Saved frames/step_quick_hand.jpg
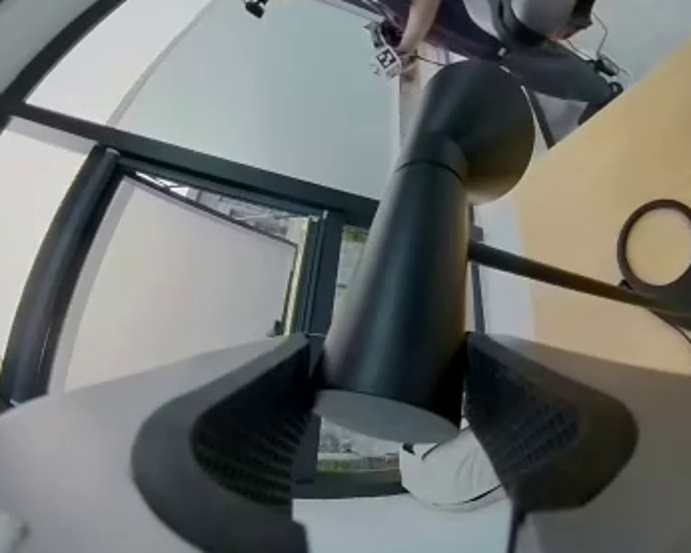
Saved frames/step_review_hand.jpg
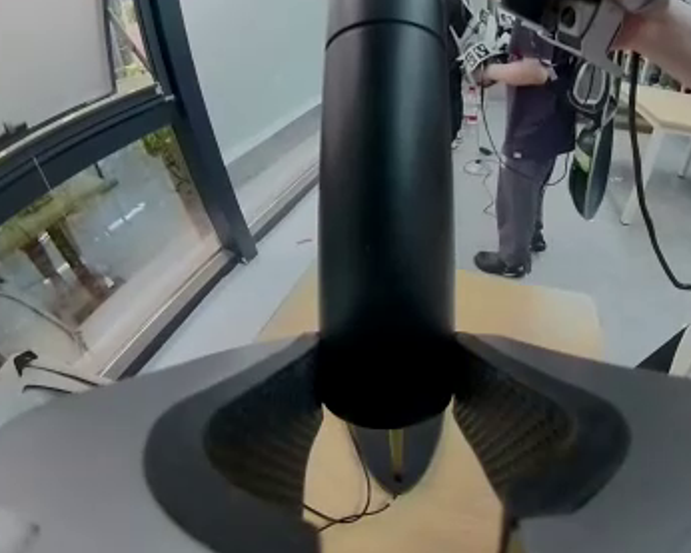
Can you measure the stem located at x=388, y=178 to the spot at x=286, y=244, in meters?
1.25 meters
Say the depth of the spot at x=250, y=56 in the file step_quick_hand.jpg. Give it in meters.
1.24 meters
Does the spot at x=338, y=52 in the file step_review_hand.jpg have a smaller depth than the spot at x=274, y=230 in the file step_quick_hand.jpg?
yes
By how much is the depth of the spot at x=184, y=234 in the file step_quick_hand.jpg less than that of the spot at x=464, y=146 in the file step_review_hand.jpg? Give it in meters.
1.33 meters
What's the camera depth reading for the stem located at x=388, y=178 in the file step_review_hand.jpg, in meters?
0.09 meters
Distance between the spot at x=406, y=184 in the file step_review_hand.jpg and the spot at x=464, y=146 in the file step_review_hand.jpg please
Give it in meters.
2.81 meters
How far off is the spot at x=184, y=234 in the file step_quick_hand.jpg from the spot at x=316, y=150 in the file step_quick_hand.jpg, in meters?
0.64 meters
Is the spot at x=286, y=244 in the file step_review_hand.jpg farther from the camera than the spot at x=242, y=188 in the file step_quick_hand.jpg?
yes
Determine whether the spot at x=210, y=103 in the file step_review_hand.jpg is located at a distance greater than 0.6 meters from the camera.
yes
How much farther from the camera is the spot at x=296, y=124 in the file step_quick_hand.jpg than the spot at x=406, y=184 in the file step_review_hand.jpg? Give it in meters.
1.13 meters
